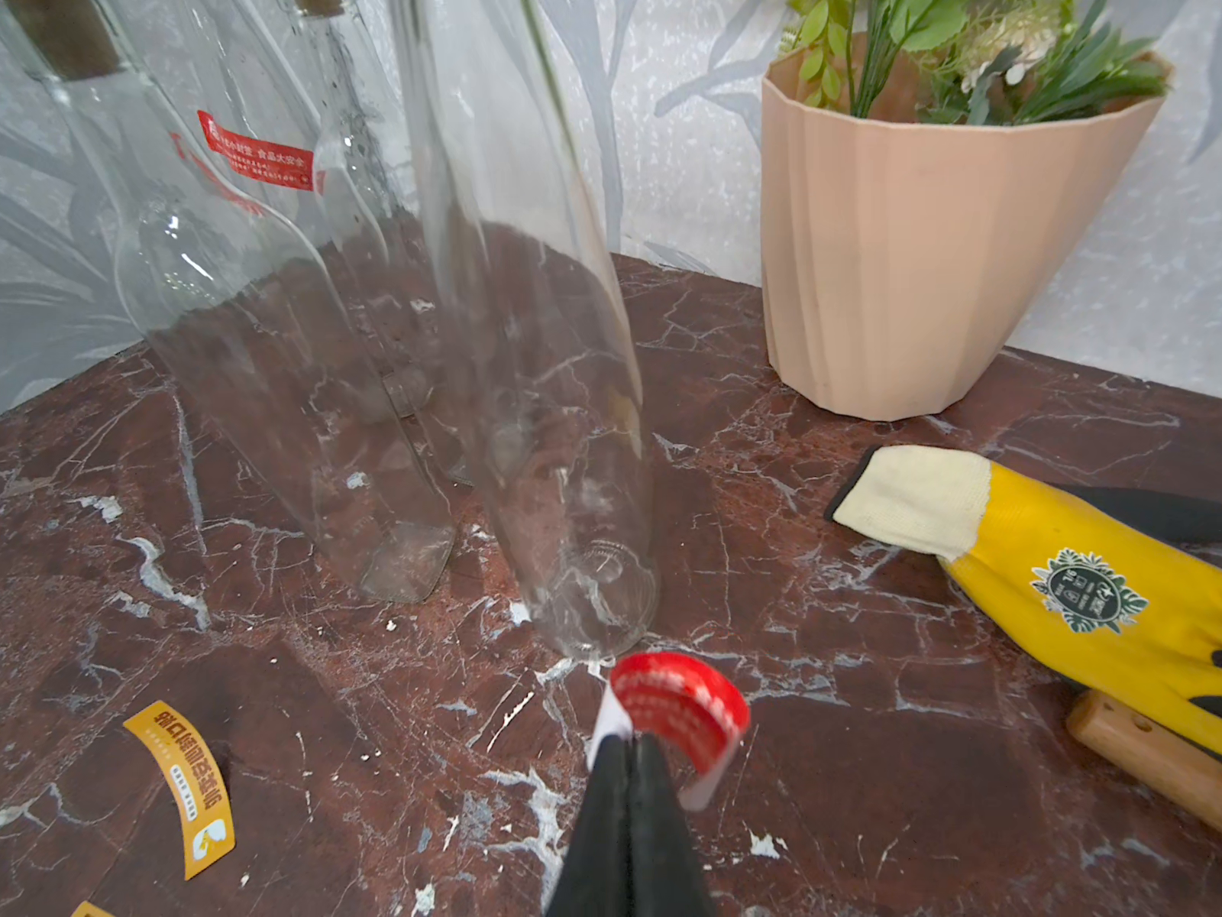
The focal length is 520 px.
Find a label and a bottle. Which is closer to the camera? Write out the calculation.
Label: pixel (166, 733), depth ≈ 24.8 cm
Bottle: pixel (227, 294), depth ≈ 18.2 cm
Depths: 18.2 < 24.8
Answer: bottle
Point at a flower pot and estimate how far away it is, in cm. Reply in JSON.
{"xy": [919, 224], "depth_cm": 25.6}
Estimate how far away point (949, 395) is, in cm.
34.8
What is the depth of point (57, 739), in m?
0.271
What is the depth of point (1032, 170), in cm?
22.9
